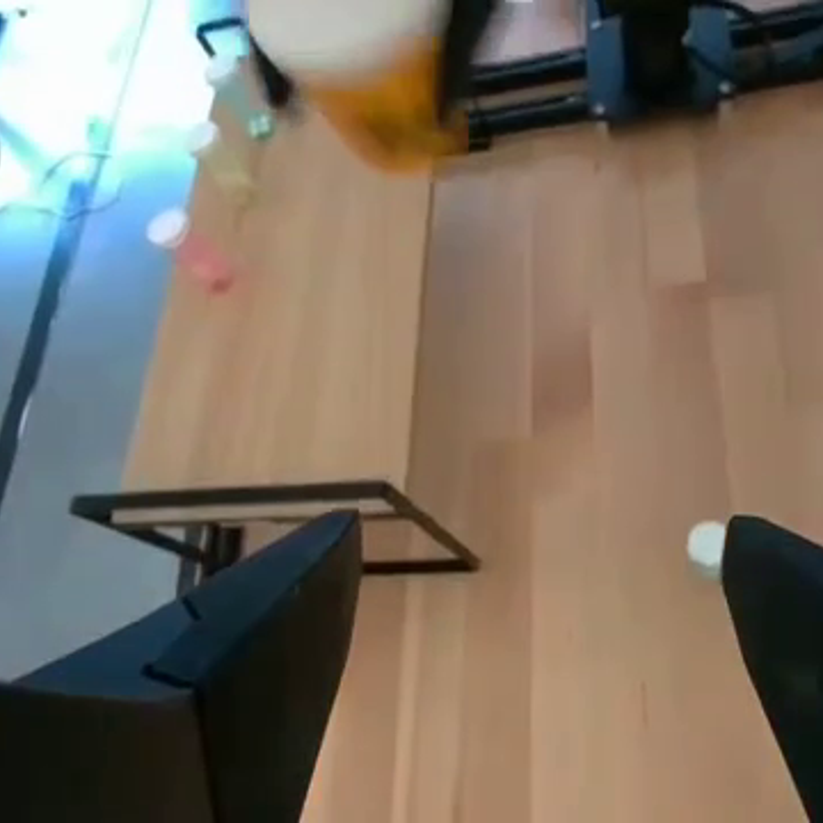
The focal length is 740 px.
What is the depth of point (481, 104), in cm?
73.2
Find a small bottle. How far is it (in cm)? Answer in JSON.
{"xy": [202, 259], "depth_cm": 50.1}
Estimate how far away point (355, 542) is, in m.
0.104
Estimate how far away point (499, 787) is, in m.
0.477
